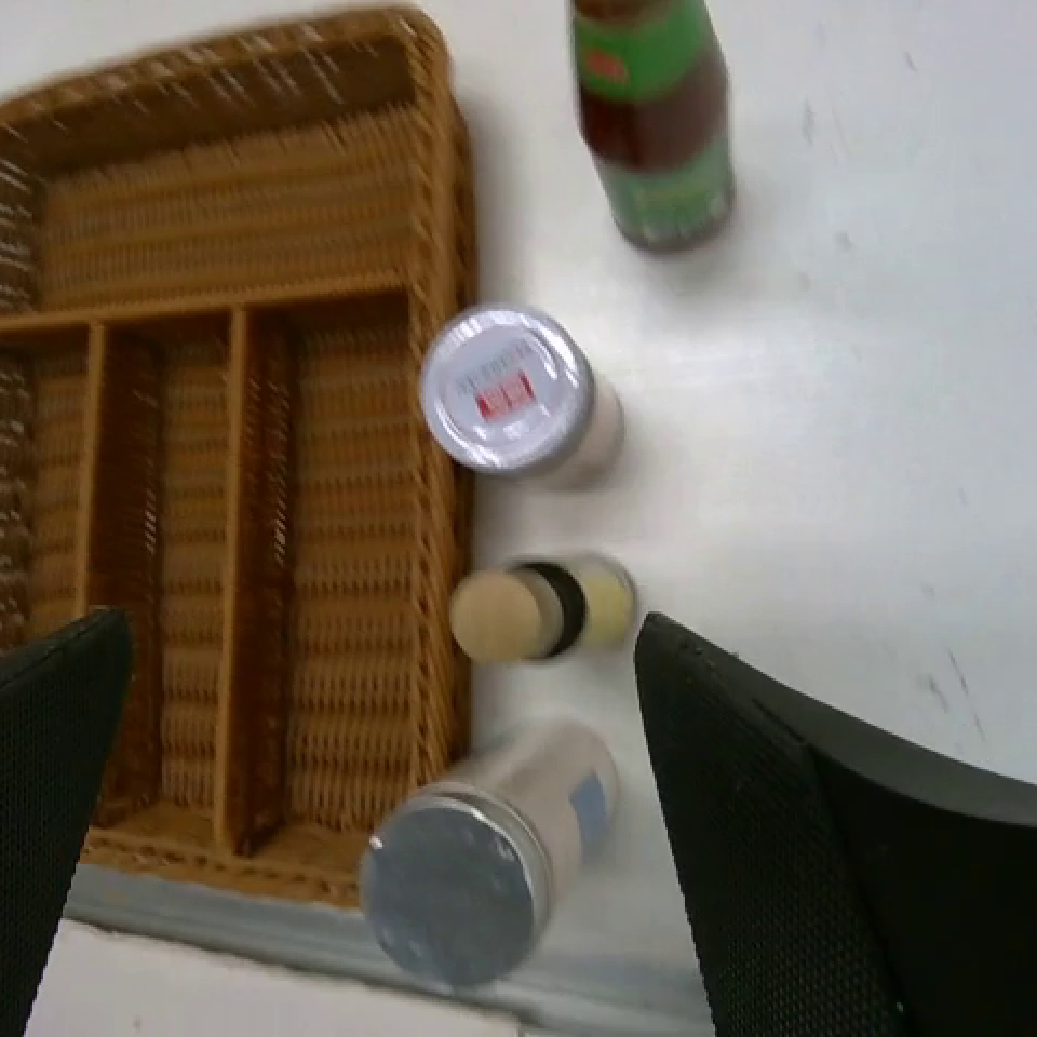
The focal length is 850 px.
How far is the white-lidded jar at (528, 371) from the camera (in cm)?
30.1
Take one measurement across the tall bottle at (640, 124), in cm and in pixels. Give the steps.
Actual size ≈ 5.0 cm
Endpoints: (581, 129), (727, 117)
Size in pixels = √((727 − 581)² + (129 − 117)²) = 146 px
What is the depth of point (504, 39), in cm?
41.1
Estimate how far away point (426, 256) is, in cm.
35.7
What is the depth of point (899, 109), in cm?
34.6
